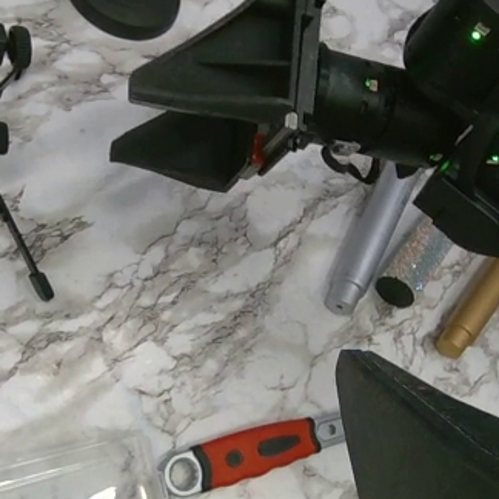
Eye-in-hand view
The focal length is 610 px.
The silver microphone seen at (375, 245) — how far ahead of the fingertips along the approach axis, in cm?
About 30.1 centimetres
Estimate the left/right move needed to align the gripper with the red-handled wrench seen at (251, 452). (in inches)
2.0 inches right
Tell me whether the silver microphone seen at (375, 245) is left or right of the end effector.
Right
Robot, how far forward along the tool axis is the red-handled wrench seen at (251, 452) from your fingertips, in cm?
About 11.6 centimetres
